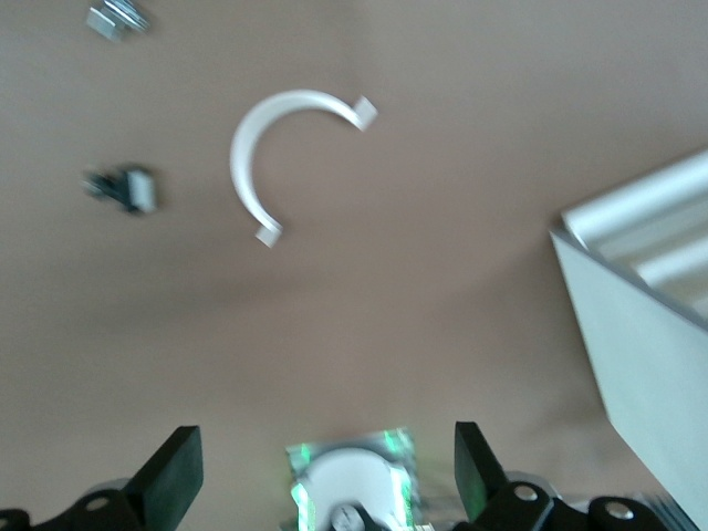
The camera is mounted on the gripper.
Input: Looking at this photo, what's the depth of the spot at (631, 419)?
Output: 550 mm
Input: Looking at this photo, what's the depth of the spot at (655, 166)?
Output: 521 mm
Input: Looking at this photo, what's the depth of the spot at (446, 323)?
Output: 589 mm
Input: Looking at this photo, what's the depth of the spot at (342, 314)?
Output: 572 mm
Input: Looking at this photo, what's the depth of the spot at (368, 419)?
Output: 645 mm
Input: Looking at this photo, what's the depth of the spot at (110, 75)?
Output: 443 mm
